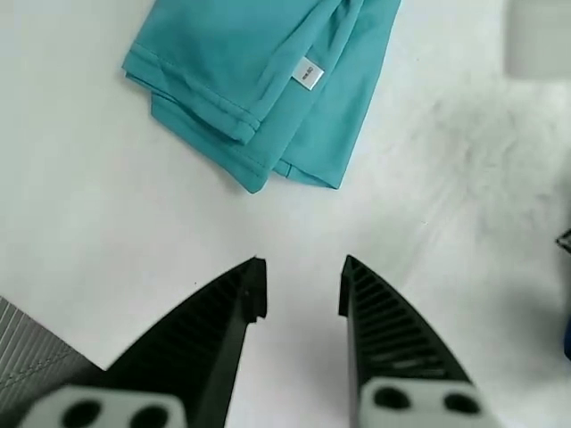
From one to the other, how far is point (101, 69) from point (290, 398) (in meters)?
0.263

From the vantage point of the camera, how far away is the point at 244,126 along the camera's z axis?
0.790ft

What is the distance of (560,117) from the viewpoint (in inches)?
9.31

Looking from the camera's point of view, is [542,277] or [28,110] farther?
[28,110]

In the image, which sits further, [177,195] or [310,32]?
[177,195]

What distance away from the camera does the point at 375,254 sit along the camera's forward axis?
25.7 centimetres

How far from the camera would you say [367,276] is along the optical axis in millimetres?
123

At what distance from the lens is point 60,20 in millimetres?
293

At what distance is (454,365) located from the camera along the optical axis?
0.279 feet

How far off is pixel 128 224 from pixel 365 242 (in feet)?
0.542

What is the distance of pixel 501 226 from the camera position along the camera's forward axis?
24.4cm

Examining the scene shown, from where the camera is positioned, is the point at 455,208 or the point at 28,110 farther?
the point at 28,110

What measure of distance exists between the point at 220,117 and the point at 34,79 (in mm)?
159

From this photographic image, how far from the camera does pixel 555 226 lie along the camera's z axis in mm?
239

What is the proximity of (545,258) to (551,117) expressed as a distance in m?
0.083

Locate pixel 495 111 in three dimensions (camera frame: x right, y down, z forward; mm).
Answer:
(126, -61, 243)

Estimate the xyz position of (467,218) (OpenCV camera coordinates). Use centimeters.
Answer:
(11.1, 0.3, 24.7)

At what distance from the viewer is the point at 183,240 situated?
280 millimetres

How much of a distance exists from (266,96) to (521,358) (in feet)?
0.720

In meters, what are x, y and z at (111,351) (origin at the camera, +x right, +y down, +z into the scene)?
(-0.126, 0.099, 0.291)

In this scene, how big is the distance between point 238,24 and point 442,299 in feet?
0.684
